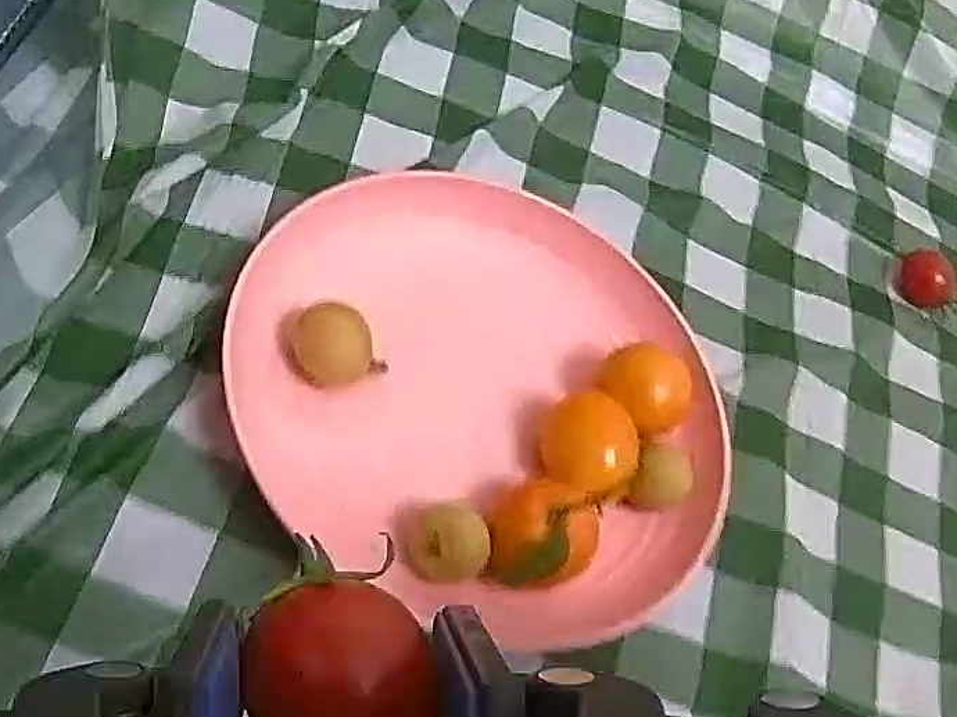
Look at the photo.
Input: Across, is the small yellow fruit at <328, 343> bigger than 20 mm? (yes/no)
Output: Yes.
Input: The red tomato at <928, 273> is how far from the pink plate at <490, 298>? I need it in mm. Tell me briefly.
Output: approx 264 mm
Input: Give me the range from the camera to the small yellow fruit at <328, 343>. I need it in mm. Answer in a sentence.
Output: Its depth is about 365 mm.
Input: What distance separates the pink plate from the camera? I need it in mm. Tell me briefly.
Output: Close to 414 mm.
